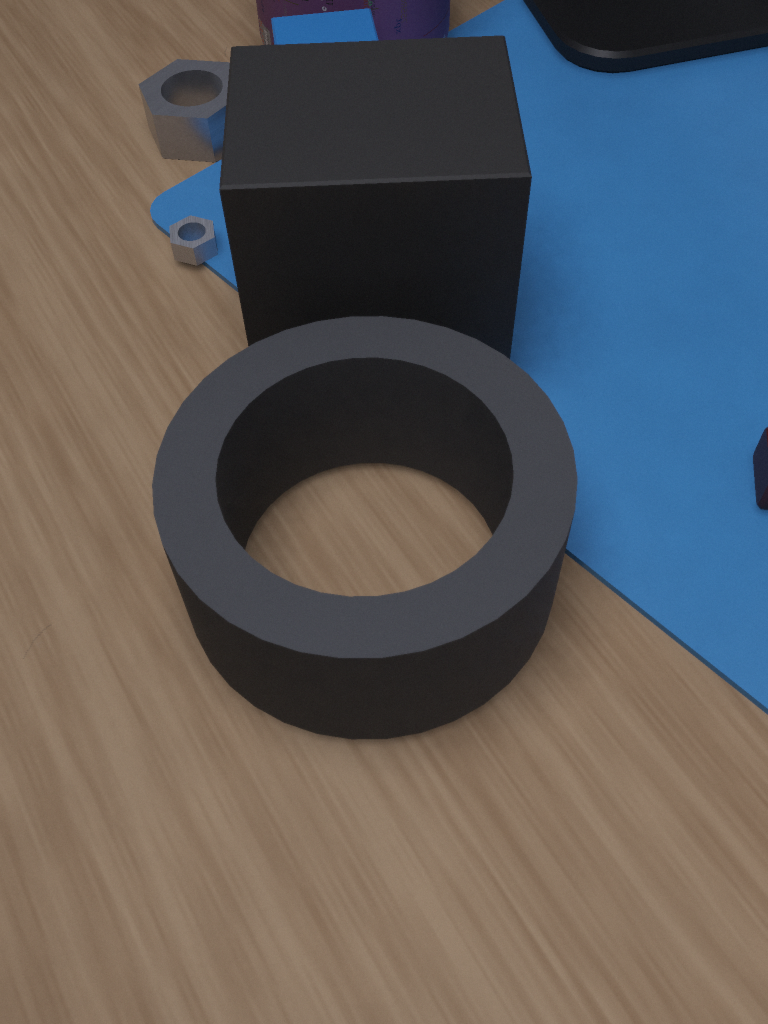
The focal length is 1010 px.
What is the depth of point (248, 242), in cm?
27.7
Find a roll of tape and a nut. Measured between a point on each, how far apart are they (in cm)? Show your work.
Roll of tape: at (350, 418), depth ≈ 30.0 cm
Nut: at (187, 123), depth ≈ 39.7 cm
Gap in the image plane ≈ 14.2 cm
Depth gap = 39.7 − 30.0 = 9.7 cm
Distance = √(gap in the image plane² + depth gap²) = √(14.2² + 9.7²) = 17.2 cm
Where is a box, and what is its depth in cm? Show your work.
Location: (376, 184)
Edge pixels: (220, 183), (528, 198)
Size in pixels = √((528 − 220)² + (198 − 183)²) = 308 px
Actual size ≈ 8.1 cm
Distance from the camera = focal length × actual size ÷ size in pixels = 1010 × 8.1 ÷ 308 = 26.6 cm
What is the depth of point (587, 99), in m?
0.426
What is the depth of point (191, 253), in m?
0.368
